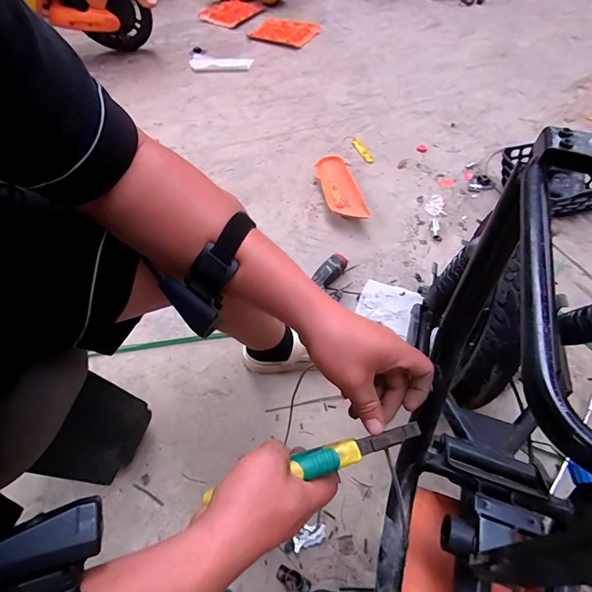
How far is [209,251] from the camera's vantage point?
0.331 m

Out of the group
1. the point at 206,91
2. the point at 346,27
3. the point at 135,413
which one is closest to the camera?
the point at 135,413

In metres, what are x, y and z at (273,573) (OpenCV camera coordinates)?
(-0.042, 0.514, 0.674)

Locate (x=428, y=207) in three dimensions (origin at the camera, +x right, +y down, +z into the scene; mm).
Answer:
(453, -302, 1238)

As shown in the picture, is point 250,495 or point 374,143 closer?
point 250,495

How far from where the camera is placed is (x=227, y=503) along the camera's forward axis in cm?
26.6

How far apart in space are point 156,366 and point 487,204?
116.5cm

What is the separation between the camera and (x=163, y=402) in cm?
87.9

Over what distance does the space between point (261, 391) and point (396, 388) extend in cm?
56.3

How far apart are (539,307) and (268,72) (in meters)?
1.986

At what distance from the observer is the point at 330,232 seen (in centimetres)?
119.0

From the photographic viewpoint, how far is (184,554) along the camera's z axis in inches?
9.37

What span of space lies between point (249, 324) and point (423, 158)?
3.684 feet

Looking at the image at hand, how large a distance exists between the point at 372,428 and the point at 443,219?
3.404ft

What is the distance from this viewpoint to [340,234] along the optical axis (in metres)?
1.177

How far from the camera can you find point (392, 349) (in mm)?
325

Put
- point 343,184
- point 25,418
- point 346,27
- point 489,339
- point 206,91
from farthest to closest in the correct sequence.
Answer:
point 346,27, point 206,91, point 343,184, point 489,339, point 25,418

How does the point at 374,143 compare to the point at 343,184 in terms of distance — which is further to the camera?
the point at 374,143

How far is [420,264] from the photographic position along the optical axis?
1.094 metres

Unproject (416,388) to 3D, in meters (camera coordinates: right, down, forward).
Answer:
(0.115, 0.089, 0.347)

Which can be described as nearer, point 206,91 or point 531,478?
point 531,478

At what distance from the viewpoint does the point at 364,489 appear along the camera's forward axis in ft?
2.457

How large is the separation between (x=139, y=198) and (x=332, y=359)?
0.225 meters
